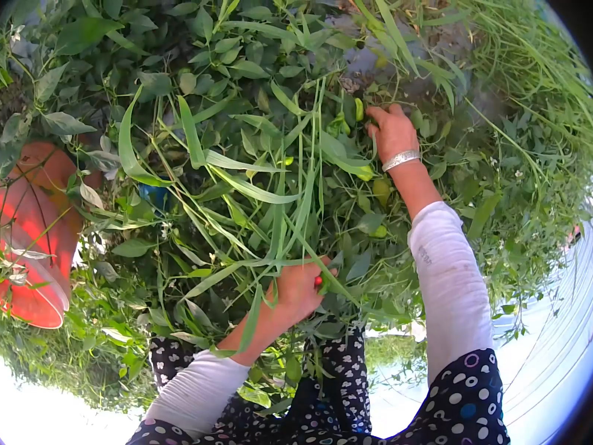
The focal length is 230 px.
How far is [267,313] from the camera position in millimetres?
262

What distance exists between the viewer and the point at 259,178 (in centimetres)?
27.9

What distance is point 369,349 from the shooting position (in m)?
1.44

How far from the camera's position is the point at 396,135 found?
0.973 ft

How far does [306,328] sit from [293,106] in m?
0.32

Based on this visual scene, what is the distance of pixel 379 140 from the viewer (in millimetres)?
321

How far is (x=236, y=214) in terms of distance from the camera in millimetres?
252

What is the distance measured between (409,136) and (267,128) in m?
0.21

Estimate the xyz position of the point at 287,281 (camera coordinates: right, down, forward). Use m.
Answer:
(-0.010, 0.074, 0.279)

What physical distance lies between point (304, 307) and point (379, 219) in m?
0.16

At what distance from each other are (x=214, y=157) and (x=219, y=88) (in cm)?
14.1

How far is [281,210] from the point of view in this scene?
235 millimetres

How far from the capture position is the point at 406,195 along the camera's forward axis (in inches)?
11.48

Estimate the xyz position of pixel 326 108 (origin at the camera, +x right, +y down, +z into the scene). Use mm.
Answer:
(60, -212, 387)

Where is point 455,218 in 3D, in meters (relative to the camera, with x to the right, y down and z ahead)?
(0.209, -0.006, 0.247)

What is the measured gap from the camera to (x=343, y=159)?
0.31 meters
